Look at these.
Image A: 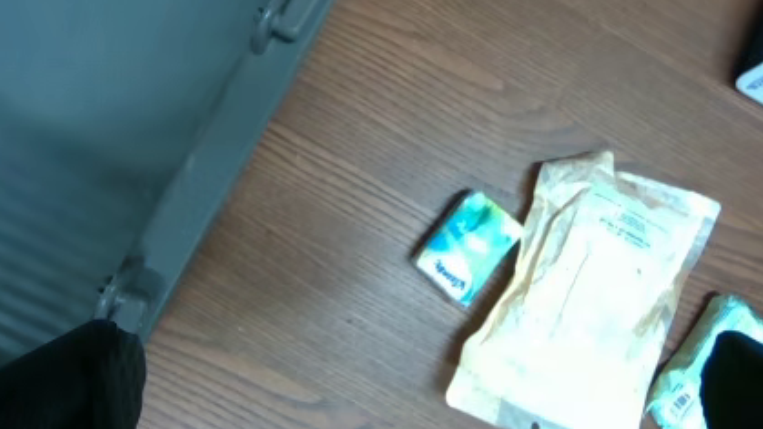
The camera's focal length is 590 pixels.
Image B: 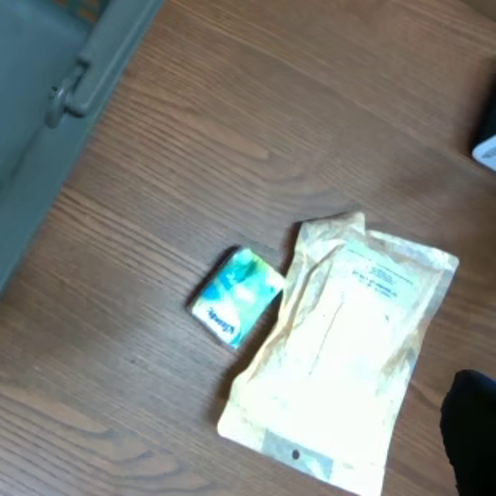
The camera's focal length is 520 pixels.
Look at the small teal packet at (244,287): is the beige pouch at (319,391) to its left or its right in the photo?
right
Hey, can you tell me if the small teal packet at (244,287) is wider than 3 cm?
yes
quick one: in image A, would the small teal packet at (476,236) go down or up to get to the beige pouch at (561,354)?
down
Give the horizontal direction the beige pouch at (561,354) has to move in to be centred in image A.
left
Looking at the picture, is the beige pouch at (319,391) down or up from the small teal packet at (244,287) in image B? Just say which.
down
